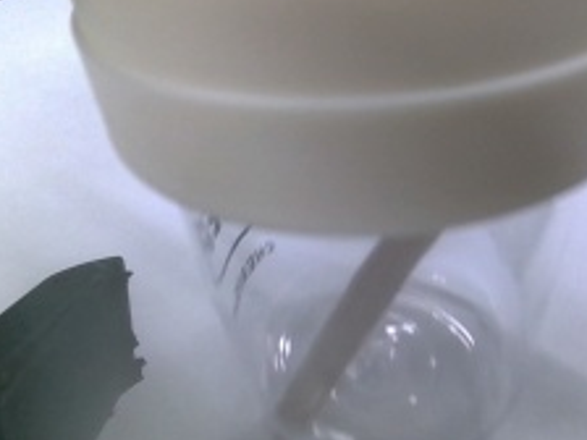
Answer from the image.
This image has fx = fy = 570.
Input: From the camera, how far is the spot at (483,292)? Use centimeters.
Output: Looks like 16.3 centimeters.
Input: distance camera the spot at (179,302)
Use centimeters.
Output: I'd estimate 17.6 centimeters.
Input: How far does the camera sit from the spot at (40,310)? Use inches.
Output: It's 3.0 inches away.
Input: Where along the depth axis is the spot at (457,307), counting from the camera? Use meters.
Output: Its depth is about 0.160 meters.
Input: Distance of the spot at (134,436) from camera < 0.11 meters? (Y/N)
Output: N.
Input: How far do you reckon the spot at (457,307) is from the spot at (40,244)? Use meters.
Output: About 0.144 meters.
